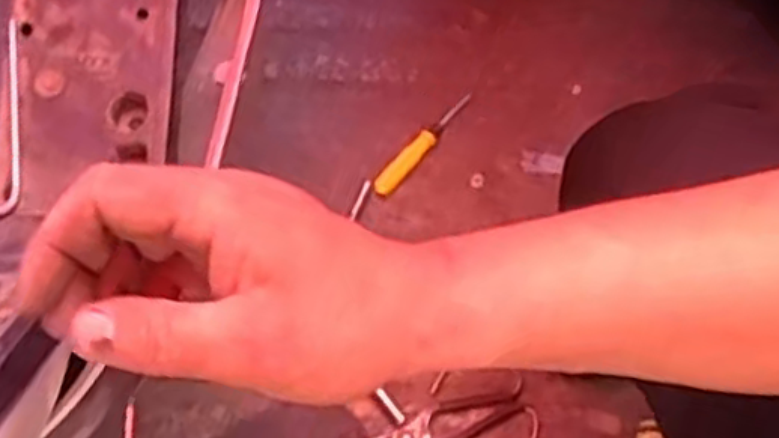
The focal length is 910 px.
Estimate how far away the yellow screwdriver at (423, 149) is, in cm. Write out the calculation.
Opposite edges: (373, 195), (471, 97)
Actual span parallel to the image plane ≈ 14.0 cm
Apparent span = √((471 − 373)² + (195 − 97)²) = 139 px
Depth = focal length × actual span ÷ apparent span = 910 × 14.0 ÷ 139 = 91.7 cm
